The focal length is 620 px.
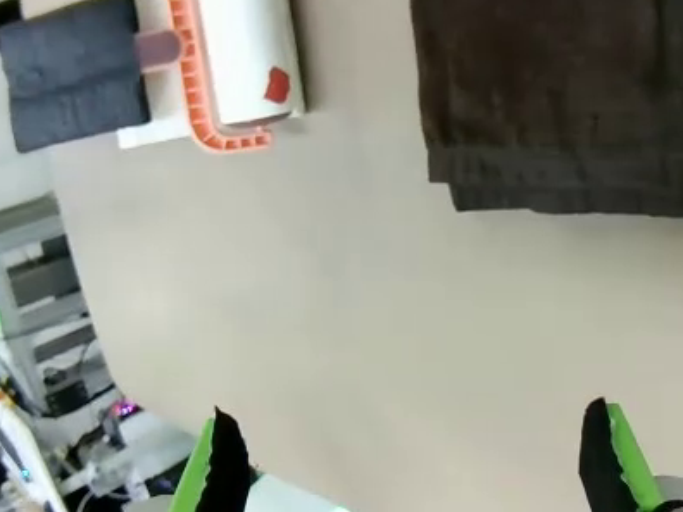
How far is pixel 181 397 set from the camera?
2.151 ft

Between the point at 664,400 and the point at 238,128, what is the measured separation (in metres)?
0.279

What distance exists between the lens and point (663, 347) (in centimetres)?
27.1

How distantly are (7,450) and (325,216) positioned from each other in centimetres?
242.7

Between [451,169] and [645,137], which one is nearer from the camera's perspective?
[645,137]

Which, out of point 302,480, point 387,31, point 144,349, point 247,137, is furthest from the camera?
point 144,349

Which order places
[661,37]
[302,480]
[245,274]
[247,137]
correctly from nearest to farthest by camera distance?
[661,37], [247,137], [245,274], [302,480]

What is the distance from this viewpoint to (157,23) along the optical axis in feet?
1.170

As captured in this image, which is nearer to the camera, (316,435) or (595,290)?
(595,290)

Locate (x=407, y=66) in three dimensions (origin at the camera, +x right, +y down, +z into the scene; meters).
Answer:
(0.035, -0.101, 0.323)

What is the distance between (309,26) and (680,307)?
26.1 cm

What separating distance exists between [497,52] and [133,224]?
43.1 cm

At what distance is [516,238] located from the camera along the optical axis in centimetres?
31.1

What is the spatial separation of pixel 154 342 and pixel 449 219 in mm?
425

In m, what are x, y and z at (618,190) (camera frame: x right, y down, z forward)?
(0.121, -0.028, 0.256)

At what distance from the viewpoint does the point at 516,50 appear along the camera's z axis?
0.887ft

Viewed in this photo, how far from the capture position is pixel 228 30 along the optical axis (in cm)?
33.3

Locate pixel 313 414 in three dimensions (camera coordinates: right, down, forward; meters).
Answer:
(-0.024, 0.126, 0.490)

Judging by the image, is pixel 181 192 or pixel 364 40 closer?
pixel 364 40

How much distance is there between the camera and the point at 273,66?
344mm

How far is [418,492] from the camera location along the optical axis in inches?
17.03

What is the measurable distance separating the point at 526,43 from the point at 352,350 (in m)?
0.242

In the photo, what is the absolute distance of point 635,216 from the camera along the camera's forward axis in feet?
0.859
